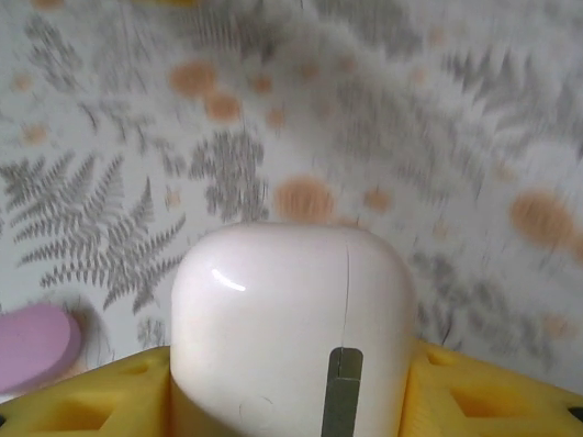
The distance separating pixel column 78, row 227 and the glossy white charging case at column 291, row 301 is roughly 10.3 in.
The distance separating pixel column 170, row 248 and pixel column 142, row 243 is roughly 0.8 in.
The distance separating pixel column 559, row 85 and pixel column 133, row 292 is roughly 15.4 in.
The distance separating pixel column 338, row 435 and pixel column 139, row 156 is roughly 11.2 in.
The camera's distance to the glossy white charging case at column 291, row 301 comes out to 2.8 in.
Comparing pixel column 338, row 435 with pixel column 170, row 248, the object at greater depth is pixel column 170, row 248.
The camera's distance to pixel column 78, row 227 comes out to 11.3 in.
